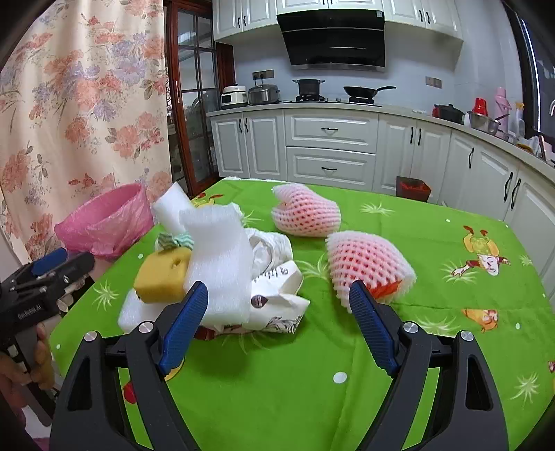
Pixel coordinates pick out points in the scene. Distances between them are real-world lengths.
Distance, the point at 326,363 to the point at 299,263? About 0.141 m
Depth of the point at 185,186 minus depth of the point at 326,363? About 1.848 m
What depth would a depth sensor at the camera report for the point at 247,208? About 0.421 m
Can you see whether the point at 432,166 or the point at 147,142 is farther from the camera? The point at 432,166
